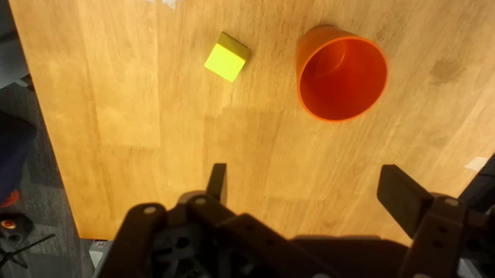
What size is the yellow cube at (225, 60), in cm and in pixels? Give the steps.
Real size: about 4.1 cm
Edge pixels: (217, 74), (237, 41)
Apparent size = sqrt((237 - 217)^2 + (74 - 41)^2) = 39 px
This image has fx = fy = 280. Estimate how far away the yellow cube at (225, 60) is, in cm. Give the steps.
Depth = focal length * real size / apparent size = 280 * 4.1 / 39 = 29.4 cm
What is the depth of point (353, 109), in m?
0.263
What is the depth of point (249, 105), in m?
0.346
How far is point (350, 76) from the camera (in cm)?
28.7
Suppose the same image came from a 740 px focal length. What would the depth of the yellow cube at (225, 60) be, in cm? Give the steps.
Depth = focal length * real size / apparent size = 740 * 4.1 / 39 = 77.8 cm
